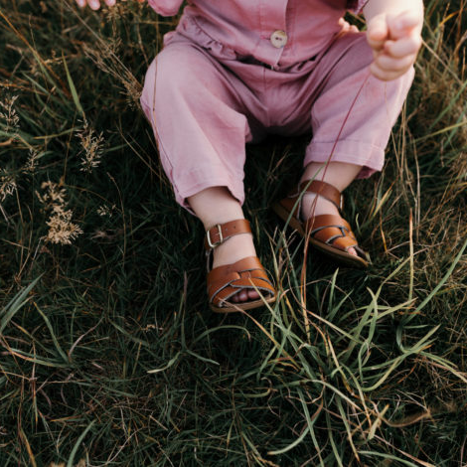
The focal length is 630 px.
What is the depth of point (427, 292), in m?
0.690
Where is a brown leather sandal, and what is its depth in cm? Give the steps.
Pixel: (322, 225)
Opposite edges: (291, 192), (366, 266)
Size in the image = sqrt((366 - 291)**2 + (266 - 192)**2) = 105 px
True size ~ 11.6 cm
Depth = focal length * true size / size in the image = 630 * 11.6 / 105 = 69.6 cm
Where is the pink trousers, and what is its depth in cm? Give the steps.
Pixel: (262, 104)
Opposite edges: (147, 116), (403, 100)
Size in the image = sqrt((403 - 147)**2 + (116 - 100)**2) = 256 px
True size ~ 28.3 cm
Depth = focal length * true size / size in the image = 630 * 28.3 / 256 = 69.6 cm
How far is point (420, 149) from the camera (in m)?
0.812
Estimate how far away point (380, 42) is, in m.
0.546
